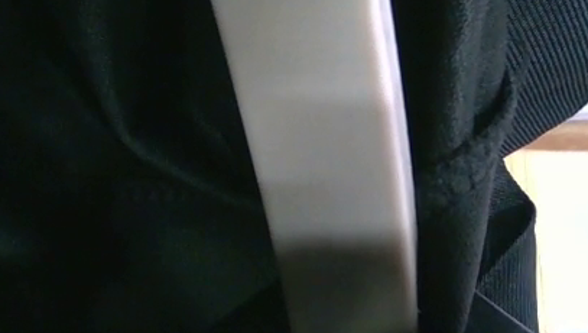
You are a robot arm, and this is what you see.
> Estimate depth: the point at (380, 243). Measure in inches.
Approximately 2.9 inches.
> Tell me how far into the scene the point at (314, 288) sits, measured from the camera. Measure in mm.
Maybe 77 millimetres.
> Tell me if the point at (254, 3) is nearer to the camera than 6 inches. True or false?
true
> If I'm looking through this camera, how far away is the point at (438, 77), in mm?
Around 74 millimetres.
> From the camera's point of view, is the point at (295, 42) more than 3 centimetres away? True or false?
true
